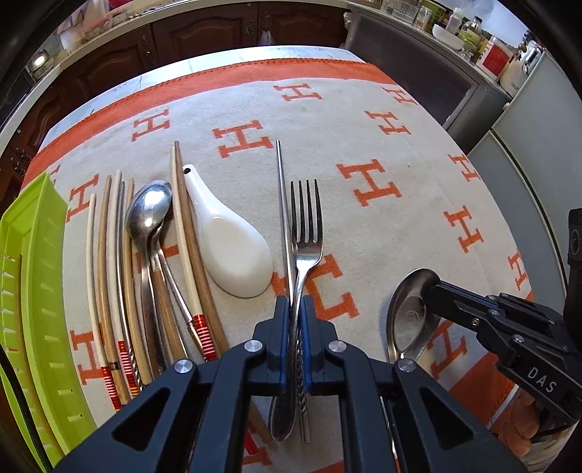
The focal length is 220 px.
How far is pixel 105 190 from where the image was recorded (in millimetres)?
152

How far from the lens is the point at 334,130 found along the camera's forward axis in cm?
20.3

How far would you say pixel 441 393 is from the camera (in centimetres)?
4.9

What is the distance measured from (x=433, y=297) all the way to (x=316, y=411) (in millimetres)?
104

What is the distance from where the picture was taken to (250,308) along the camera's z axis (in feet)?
0.442

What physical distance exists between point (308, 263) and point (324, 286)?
0.018 m

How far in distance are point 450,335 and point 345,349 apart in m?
0.129

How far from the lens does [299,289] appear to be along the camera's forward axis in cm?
13.7

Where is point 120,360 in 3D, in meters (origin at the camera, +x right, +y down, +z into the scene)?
(-0.118, 0.080, 0.108)

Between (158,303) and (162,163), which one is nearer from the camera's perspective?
(158,303)

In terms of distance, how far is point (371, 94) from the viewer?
24.8cm

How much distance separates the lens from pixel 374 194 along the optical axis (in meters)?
0.177

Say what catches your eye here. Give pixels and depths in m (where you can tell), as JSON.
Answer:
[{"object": "metal fork", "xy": [304, 233], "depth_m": 0.152}, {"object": "single metal chopstick", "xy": [282, 218], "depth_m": 0.159}, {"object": "desk", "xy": [381, 152], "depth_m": 0.199}, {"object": "white ceramic spoon", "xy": [232, 247], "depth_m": 0.132}, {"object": "green plastic tray", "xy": [32, 272]}, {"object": "large metal spoon", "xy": [411, 305], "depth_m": 0.136}]

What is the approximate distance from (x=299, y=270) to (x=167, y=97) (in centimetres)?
27.5

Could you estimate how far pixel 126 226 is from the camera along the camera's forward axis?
0.450ft

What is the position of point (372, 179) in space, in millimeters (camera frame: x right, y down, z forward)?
(74, -60, 183)

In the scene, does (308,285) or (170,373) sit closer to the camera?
(170,373)

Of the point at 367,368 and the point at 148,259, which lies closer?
the point at 367,368
